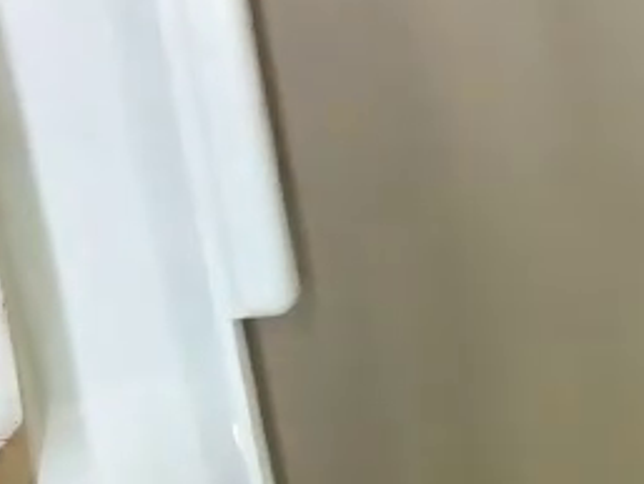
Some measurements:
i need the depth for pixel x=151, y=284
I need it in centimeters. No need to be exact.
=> 22 centimetres
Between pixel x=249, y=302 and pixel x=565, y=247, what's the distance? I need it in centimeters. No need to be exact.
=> 8 centimetres
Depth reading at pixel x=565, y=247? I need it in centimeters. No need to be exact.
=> 21 centimetres
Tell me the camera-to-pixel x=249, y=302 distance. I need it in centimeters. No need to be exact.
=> 20 centimetres
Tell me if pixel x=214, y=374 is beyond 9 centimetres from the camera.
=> yes
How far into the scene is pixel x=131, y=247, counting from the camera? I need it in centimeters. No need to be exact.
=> 22 centimetres
